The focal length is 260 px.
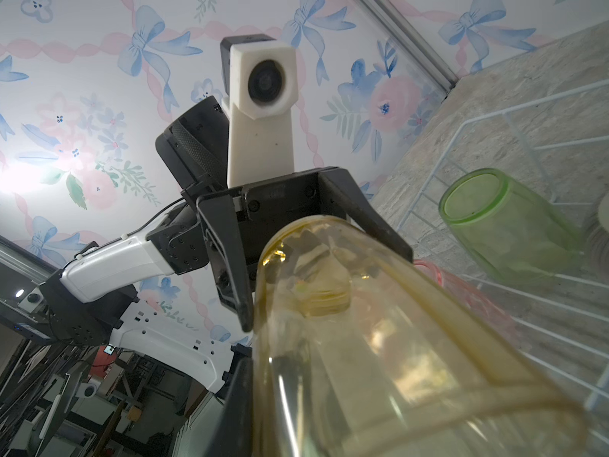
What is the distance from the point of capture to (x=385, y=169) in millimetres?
760

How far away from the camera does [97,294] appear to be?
0.33m

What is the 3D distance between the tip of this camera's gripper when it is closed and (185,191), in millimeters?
198

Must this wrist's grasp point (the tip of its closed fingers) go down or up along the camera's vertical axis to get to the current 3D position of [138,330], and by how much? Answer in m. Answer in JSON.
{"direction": "down", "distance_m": 0.103}

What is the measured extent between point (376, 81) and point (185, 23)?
0.48 m

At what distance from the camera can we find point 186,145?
0.21 meters

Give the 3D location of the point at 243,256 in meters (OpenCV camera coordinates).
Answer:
(-0.029, 0.012, 0.116)

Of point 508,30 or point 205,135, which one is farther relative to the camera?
point 508,30

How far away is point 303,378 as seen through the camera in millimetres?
67

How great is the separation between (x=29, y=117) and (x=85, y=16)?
0.25 meters

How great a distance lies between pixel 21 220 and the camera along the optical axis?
0.56m

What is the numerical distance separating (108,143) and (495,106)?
814 millimetres

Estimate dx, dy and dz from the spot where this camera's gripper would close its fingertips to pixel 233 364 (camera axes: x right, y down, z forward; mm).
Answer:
(-111, 174, 343)

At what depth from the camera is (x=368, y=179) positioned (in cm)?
75.4

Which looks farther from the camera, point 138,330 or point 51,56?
point 51,56

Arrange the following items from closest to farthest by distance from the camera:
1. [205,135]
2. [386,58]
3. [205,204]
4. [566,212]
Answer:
[205,204], [205,135], [566,212], [386,58]

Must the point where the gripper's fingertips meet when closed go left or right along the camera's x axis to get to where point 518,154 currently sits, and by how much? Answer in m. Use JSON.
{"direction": "right", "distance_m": 0.317}

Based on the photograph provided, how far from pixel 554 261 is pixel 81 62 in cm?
85.4

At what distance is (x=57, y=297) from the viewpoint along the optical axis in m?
0.32

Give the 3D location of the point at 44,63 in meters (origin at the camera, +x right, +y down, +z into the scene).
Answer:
(-0.579, -0.347, 0.491)

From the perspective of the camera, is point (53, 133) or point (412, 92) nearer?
point (53, 133)

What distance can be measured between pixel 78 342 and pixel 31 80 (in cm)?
56.2

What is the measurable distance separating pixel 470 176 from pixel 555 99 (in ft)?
0.84

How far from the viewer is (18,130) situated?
0.51 metres

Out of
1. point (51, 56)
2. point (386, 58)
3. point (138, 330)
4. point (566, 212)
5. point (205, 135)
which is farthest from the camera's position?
point (386, 58)

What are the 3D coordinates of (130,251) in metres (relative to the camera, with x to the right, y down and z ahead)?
(-0.213, 0.027, 0.286)

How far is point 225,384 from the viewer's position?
0.42m
